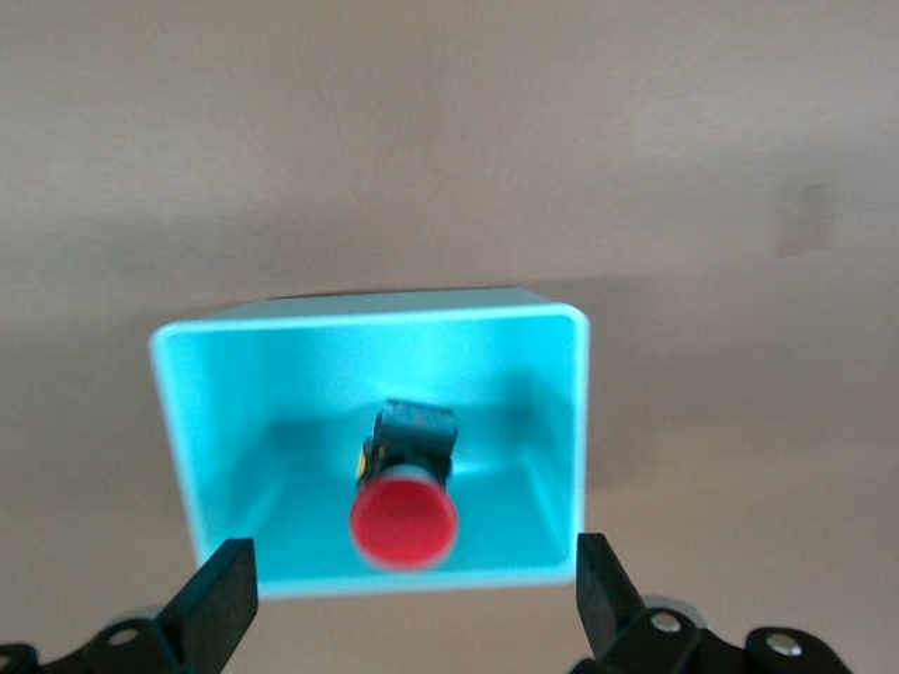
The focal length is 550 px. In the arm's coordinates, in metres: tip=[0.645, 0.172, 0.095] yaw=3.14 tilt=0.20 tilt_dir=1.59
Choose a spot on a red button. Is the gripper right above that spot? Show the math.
Red button: at (405, 517)
Spot straight below the gripper: (424, 491)
Error right in the image ~ -0.007 m
Error up in the image ~ -0.008 m
Image right, in the arm's axes = (cos(yaw), sin(yaw)) = (cos(3.14), sin(3.14)) = (-1.000, 0.002)
Image up, in the arm's axes = (-sin(yaw), cos(yaw)) = (-0.002, -1.000)
Move = error right * image right + error up * image up = -0.007 * (-1.000, 0.002) + (-0.008) * (-0.002, -1.000) = (0.007, 0.008) m
Target = tip + move = (0.645, 0.172) + (0.007, 0.008) = (0.652, 0.180) m
Length of the move = sqrt(0.007**2 + 0.008**2) = 0.011 m
Lined up (within 0.02 m)? 0.011 < 0.02, so yes
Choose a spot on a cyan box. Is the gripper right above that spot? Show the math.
Cyan box: at (197, 421)
Spot straight below the gripper: (424, 491)
Error right in the image ~ -0.085 m
Error up in the image ~ 0.022 m
Image right, in the arm's axes = (cos(yaw), sin(yaw)) = (cos(3.14), sin(3.14)) = (-1.000, 0.002)
Image up, in the arm's axes = (-sin(yaw), cos(yaw)) = (-0.002, -1.000)
Move = error right * image right + error up * image up = -0.085 * (-1.000, 0.002) + 0.022 * (-0.002, -1.000) = (0.085, -0.022) m
Target = tip + move = (0.645, 0.172) + (0.085, -0.022) = (0.730, 0.150) m
Length of the move = sqrt(0.085**2 + (-0.022)**2) = 0.088 m
Lined up (within 0.02 m)? 0.088 >= 0.02, so no
